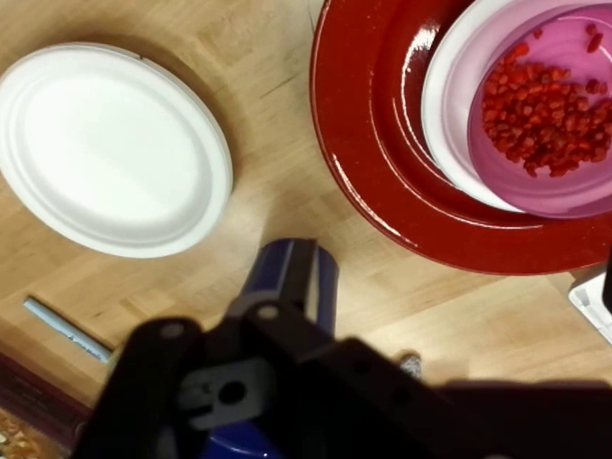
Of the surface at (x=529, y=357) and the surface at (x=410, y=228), the surface at (x=410, y=228) is higher.
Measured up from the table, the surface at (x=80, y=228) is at 2.0 cm.
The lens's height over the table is 30.2 cm.
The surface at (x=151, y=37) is 0.0 cm above the table.
